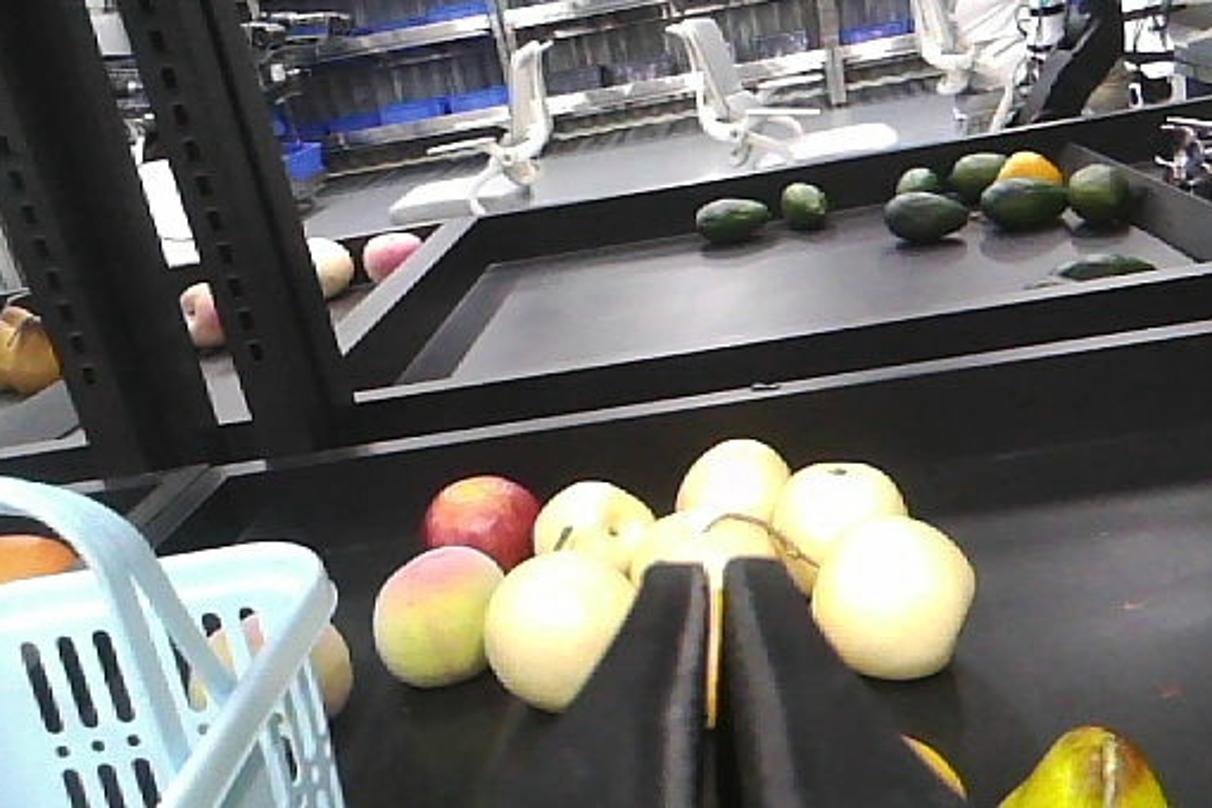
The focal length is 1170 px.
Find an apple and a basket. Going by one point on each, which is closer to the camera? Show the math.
Apple: at (433, 602), depth ≈ 65.4 cm
Basket: at (89, 804), depth ≈ 54.5 cm
Comparison: 54.5 < 65.4
Closer: basket
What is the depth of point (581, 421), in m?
0.834
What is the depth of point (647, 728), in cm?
8.4
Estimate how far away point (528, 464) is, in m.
0.844
